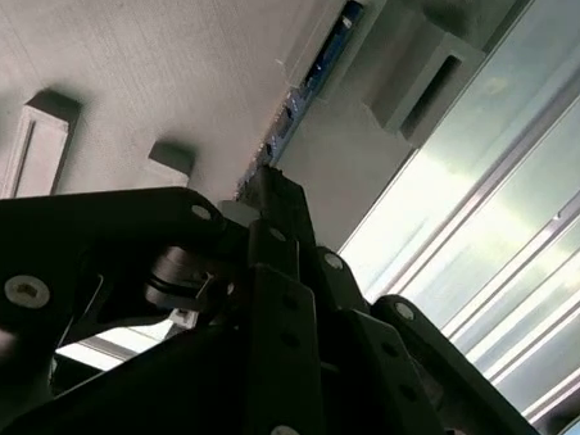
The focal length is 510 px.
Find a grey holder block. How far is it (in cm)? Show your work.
Position in the image: (49, 118)
Endpoints: (14, 139), (65, 156)
Apparent span = √((65 - 14)² + (156 - 139)²) = 54 px
Real span ≈ 1.9 cm
Distance = focal length · real span / apparent span = 510 · 1.9 / 54 = 17.9 cm
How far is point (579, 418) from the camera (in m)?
0.252
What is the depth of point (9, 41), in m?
0.179
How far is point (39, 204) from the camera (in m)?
0.094
